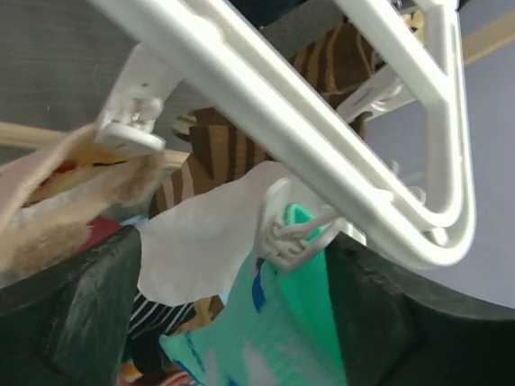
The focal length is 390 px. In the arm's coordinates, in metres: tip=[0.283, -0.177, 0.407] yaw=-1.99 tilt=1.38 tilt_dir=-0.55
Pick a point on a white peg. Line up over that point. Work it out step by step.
White peg: pixel (295, 233)
Going straight down, the gripper lands at: (231, 235)
Offset right in the picture ≈ 0.010 m
Offset up in the picture ≈ -0.005 m
Picture right, in the arm's axes = (cos(yaw), sin(yaw)) = (cos(-1.99), sin(-1.99)) = (-0.407, -0.913)
Picture up, in the arm's axes = (-sin(yaw), cos(yaw)) = (0.913, -0.407)
Move = offset right × picture right + offset up × picture up = 0.010 × (-0.407, -0.913) + (-0.005) × (0.913, -0.407) = (-0.009, -0.007) m
Goal = tip + move = (0.283, -0.177) + (-0.009, -0.007) = (0.274, -0.184) m
Distance to move = √((-0.009)² + (-0.007)²) = 0.011 m
Lined up to begin with (within 0.02 m)? 0.011 < 0.02, so yes
